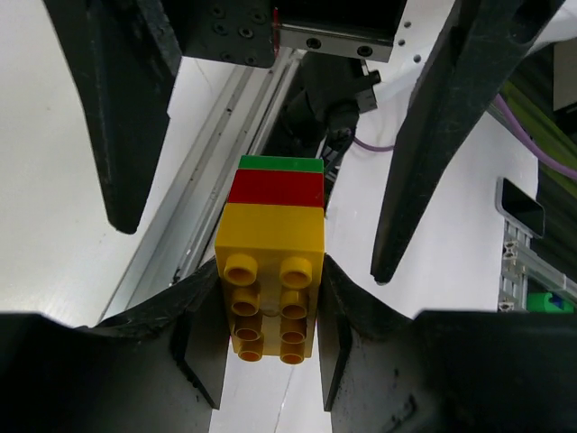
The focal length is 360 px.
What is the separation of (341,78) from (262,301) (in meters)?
0.294

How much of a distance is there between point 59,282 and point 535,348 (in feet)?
1.226

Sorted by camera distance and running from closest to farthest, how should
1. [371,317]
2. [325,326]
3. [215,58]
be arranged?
1. [371,317]
2. [325,326]
3. [215,58]

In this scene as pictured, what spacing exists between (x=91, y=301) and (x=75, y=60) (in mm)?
290

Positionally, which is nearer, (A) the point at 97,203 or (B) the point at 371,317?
(B) the point at 371,317

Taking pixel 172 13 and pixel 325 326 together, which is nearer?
pixel 325 326

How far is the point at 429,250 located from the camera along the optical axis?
22.19 inches

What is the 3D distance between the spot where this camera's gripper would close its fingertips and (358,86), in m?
0.260

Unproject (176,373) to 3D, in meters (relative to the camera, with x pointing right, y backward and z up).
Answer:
(-0.023, -0.073, -0.032)

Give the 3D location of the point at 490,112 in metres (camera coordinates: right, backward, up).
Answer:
(0.428, -0.742, 0.227)

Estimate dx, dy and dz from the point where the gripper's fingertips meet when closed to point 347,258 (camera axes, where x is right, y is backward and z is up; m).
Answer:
(0.086, -0.334, -0.036)

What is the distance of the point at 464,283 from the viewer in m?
0.589

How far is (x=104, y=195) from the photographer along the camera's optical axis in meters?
0.115

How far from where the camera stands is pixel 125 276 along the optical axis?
0.351 meters

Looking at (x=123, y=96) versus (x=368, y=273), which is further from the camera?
(x=368, y=273)

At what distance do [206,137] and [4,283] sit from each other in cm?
24.7

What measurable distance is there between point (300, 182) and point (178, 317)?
0.065 m

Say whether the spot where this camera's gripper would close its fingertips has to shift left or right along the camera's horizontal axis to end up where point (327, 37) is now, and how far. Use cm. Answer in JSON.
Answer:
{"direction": "right", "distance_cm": 2.1}

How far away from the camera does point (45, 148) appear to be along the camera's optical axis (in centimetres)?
33.8

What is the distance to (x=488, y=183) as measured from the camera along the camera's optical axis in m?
0.683

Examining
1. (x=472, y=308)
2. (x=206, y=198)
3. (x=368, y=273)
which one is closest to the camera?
(x=206, y=198)

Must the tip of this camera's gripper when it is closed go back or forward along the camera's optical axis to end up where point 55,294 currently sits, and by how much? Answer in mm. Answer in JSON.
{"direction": "forward", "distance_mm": 168}

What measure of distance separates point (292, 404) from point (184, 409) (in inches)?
14.42

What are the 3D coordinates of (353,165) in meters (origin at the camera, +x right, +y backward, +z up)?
(0.097, -0.524, 0.080)

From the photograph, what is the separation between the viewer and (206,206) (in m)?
0.414

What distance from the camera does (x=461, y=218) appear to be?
619 millimetres

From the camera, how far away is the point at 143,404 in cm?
6.2
